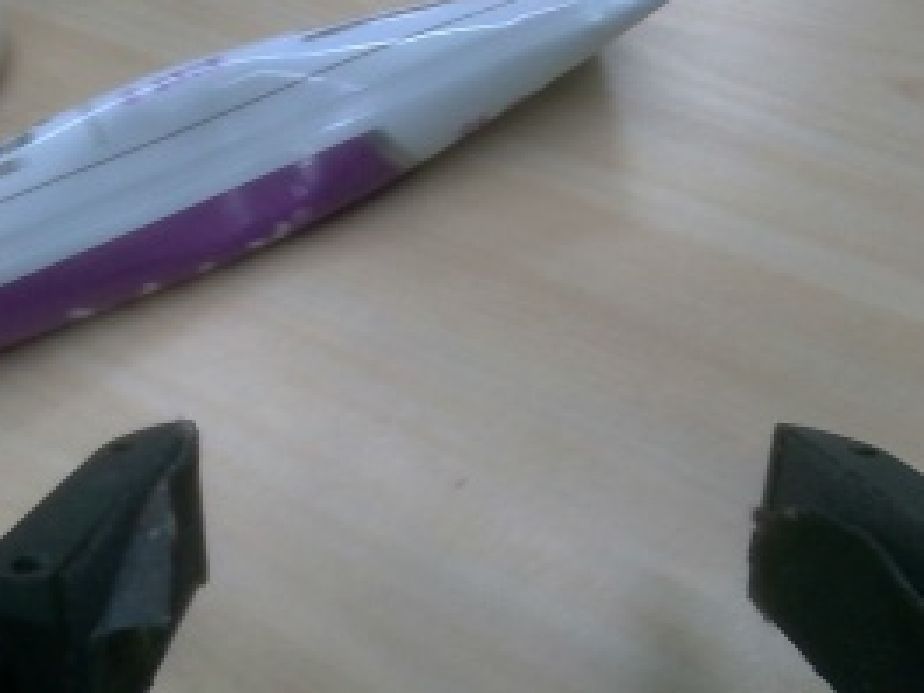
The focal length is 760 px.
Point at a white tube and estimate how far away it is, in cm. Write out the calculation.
Location: (180, 173)
Edge pixels: (140, 83), (218, 263)
Span in the image = sqrt((218 - 140)^2 + (263 - 83)^2) = 196 px
Actual span: about 3.5 cm
Depth = focal length * actual span / span in the image = 760 * 3.5 / 196 = 13.6 cm
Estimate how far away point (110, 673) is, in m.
0.071
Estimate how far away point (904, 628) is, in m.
0.071
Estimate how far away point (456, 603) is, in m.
0.124
